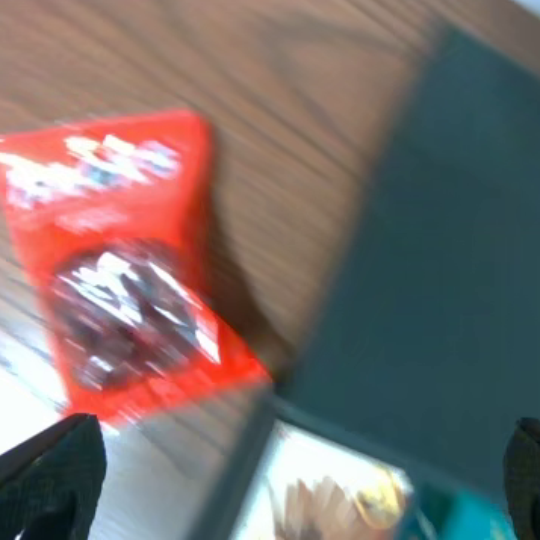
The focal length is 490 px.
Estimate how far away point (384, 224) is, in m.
0.27
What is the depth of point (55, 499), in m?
0.08
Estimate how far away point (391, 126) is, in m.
0.30
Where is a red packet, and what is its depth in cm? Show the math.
Pixel: (100, 179)
Edge pixels: (91, 122), (158, 410)
Apparent span = √((158 - 91)² + (410 - 122)²) = 296 px
Real span ≈ 16.6 cm
Depth = focal length · real span / apparent span = 490 · 16.6 / 296 = 27.5 cm
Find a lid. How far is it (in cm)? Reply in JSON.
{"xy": [486, 325], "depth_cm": 25.9}
